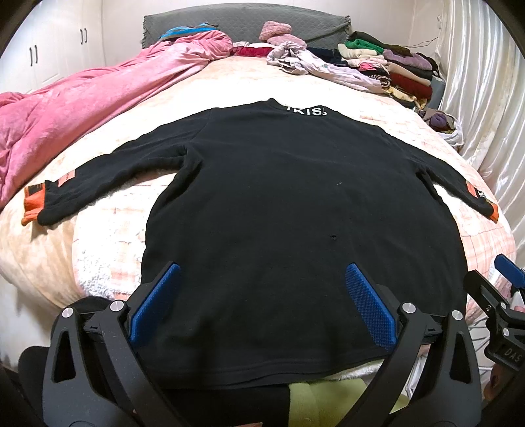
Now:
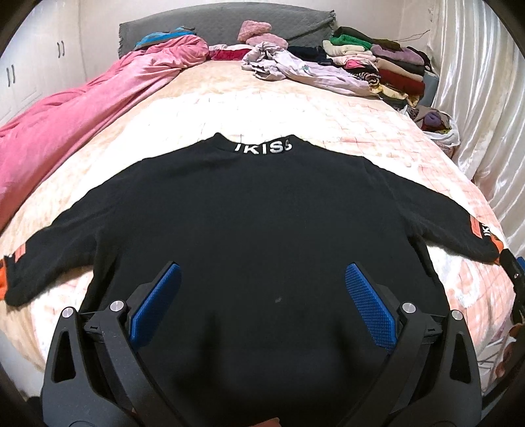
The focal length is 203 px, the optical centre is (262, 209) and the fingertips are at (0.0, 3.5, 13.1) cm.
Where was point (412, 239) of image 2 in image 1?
[419, 173]
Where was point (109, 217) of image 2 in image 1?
[188, 138]
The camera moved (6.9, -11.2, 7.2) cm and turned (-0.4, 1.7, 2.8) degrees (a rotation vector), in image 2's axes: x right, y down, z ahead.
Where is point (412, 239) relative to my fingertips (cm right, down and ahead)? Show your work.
In image 1: (419, 173)
Lens distortion: too large to triangulate
Estimated depth ≈ 20.2 cm
Right of the camera ≈ 19.0 cm
Down from the camera ≈ 3.9 cm
Offset = (right, down, depth) - fingertips = (19.0, 3.9, 20.2) - (0.0, 3.5, 13.1) = (19.0, 0.4, 7.1) cm
Between the fingers? no
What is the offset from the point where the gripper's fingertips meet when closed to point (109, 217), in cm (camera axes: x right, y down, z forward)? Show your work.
In image 1: (188, 138)
Lens distortion: too large to triangulate
Estimated depth ≈ 19.9 cm
Right of the camera ≈ -19.0 cm
Down from the camera ≈ 1.1 cm
Offset = (right, down, depth) - fingertips = (-19.0, 1.1, 19.9) - (0.0, 3.5, 13.1) = (-19.0, -2.4, 6.8) cm
Between the fingers? no
